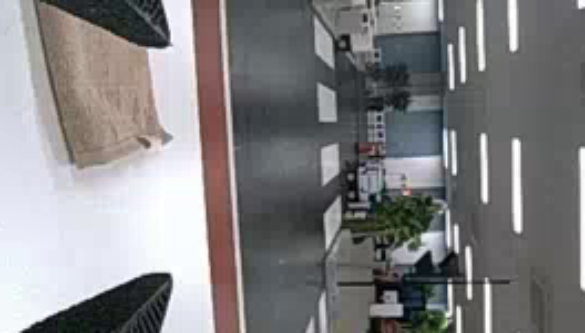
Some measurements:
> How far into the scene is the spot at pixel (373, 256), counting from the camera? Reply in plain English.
About 31.3 feet from the camera.
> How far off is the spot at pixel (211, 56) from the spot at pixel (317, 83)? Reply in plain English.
Roughly 13.1 feet in a straight line.
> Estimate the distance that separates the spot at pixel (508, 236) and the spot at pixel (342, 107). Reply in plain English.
Somewhere around 13.2 feet.
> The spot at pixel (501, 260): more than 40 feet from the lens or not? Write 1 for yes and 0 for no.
0
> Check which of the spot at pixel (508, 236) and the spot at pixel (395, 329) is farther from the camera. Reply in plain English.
The spot at pixel (395, 329) is the more distant one.
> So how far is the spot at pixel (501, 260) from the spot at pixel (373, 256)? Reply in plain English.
I get 9.3 feet.
